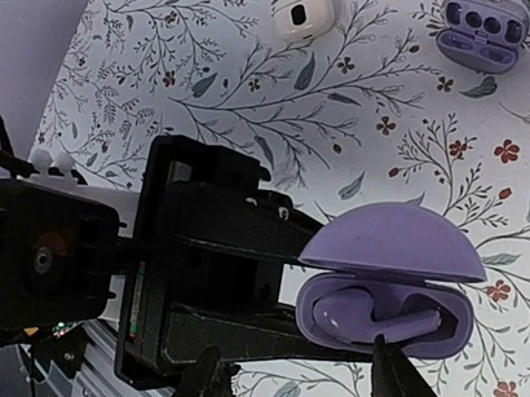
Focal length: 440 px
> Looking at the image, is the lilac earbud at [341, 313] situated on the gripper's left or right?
My answer: right.
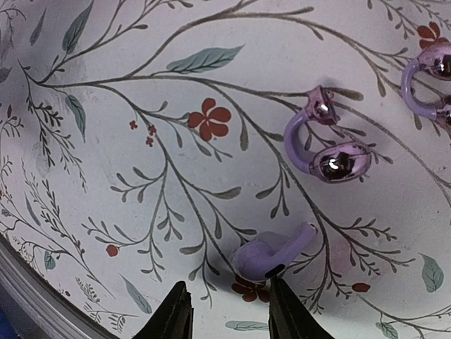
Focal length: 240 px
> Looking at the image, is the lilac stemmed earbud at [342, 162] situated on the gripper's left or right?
My answer: right.
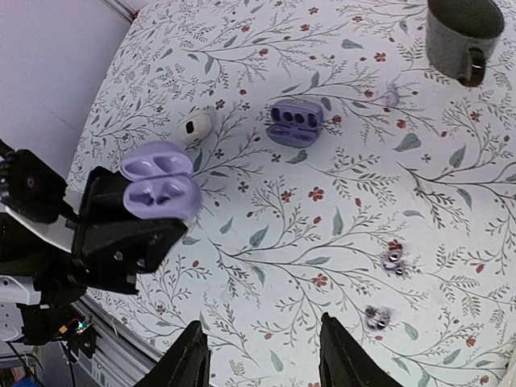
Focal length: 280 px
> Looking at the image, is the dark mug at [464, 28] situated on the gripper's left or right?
My answer: right.
